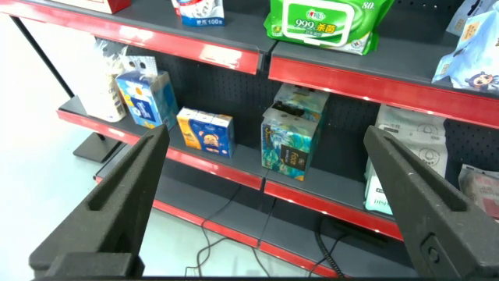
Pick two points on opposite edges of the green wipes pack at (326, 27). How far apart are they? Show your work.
Physical size ≈ 19.2 cm
Edges: (265, 27), (376, 27)
Size in pixels = 376 - 265 = 111 px
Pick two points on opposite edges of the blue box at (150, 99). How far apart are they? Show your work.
Physical size ≈ 15.0 cm
Edges: (128, 106), (173, 93)
Size in pixels = sqrt((173 - 128)^2 + (106 - 93)^2) = 47 px
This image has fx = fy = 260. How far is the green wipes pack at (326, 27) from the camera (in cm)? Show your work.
Depth = focal length * physical size / size in pixels = 260 * 19.2 / 111 = 45.0 cm
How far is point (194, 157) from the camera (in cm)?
77.9
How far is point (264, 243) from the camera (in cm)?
95.8
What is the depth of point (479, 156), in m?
0.742
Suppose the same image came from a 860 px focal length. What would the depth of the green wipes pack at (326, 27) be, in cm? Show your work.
Depth = focal length * physical size / size in pixels = 860 * 19.2 / 111 = 148.8 cm
